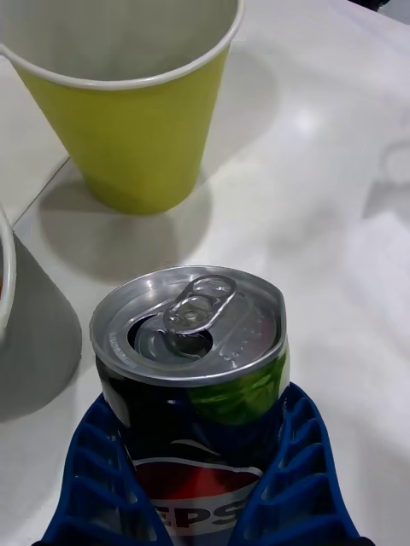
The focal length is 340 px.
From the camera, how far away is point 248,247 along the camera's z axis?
0.441 metres

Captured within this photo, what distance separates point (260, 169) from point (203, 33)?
18.7 centimetres

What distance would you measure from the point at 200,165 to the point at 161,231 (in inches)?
3.85

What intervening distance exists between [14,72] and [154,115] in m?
0.395

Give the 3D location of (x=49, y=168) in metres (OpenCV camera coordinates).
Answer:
(-0.212, -0.147, 0.460)

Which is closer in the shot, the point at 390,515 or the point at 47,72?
the point at 47,72

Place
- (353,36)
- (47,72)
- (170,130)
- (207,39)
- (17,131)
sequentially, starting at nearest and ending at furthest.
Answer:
(47,72) < (170,130) < (207,39) < (17,131) < (353,36)

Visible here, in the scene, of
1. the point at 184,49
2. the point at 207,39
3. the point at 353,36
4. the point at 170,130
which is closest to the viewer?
the point at 170,130

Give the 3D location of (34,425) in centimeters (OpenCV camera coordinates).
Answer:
(-18.2, 16.2, 35.7)

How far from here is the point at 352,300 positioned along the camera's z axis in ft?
1.398

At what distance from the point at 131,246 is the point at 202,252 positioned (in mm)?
90

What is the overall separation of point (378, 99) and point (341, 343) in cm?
40.8

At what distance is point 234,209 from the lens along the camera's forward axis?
457 mm

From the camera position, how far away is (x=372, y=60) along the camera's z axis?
56.6 centimetres

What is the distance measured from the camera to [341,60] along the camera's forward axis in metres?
0.562

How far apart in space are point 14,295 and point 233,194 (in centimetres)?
33.4

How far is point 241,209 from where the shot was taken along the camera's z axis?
45.8 cm

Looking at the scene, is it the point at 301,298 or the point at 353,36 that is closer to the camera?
the point at 301,298

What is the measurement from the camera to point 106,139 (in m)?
0.288

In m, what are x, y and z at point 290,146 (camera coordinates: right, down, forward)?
(0.129, -0.192, 0.498)

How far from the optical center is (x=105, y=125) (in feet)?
0.878

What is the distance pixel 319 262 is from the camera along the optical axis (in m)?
0.440
